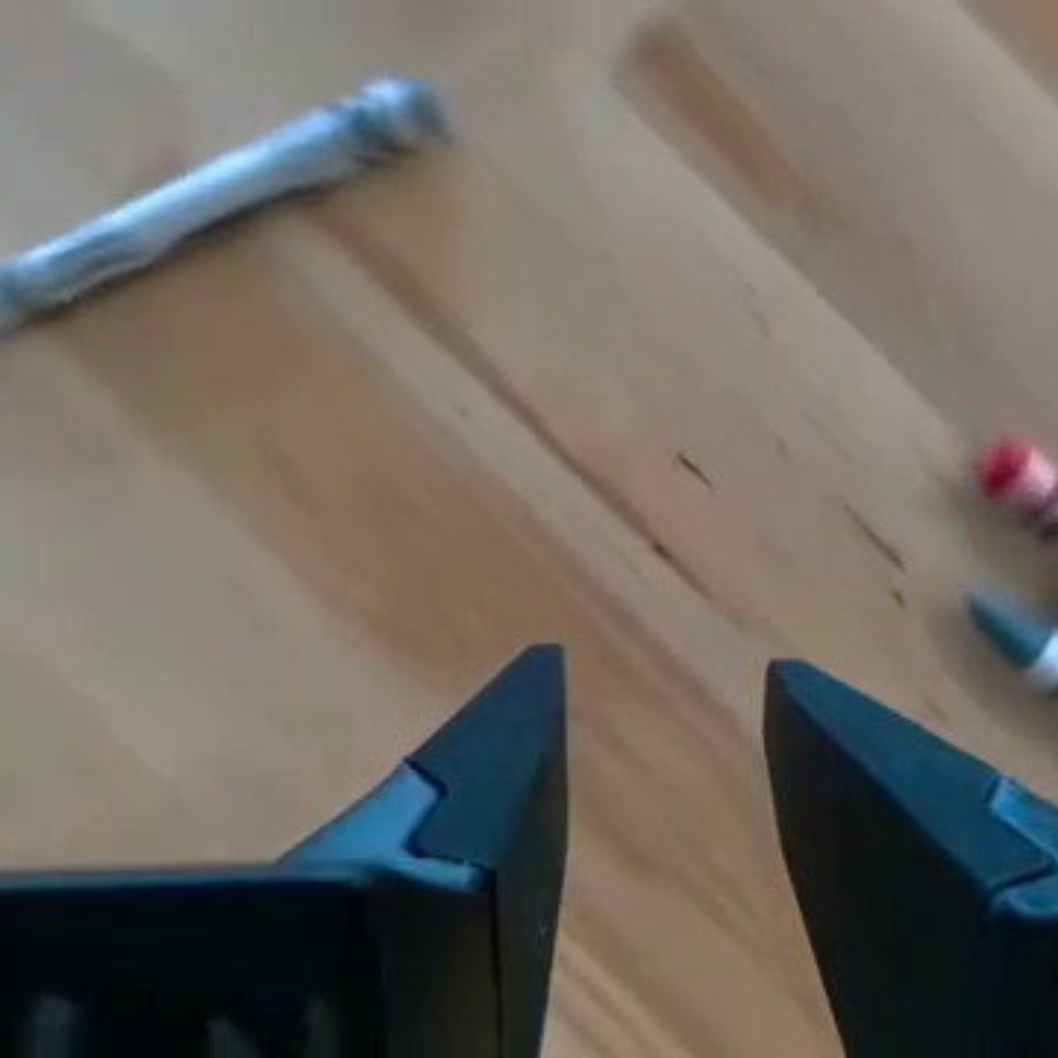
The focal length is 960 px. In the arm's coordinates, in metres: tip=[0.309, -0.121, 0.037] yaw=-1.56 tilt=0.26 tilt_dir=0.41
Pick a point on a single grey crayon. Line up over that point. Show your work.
Single grey crayon: pixel (177, 204)
Going straight down, the gripper lands at: (694, 612)
Offset right in the image ≈ -0.078 m
Offset up in the image ≈ 0.064 m
Image right, in the arm's axes = (cos(yaw), sin(yaw)) = (cos(-1.56), sin(-1.56)) = (0.011, -1.000)
Image up, in the arm's axes = (-sin(yaw), cos(yaw)) = (1.000, 0.011)
Move = offset right · image right + offset up · image up = -0.078 · (0.011, -1.000) + 0.064 · (1.000, 0.011) = (0.063, 0.079) m
Goal = tip + move = (0.309, -0.121) + (0.063, 0.079) = (0.372, -0.042) m
Length of the move = √(0.063² + 0.079²) = 0.101 m
Already lined up (within 0.02 m)? 0.101 ≥ 0.02, so no
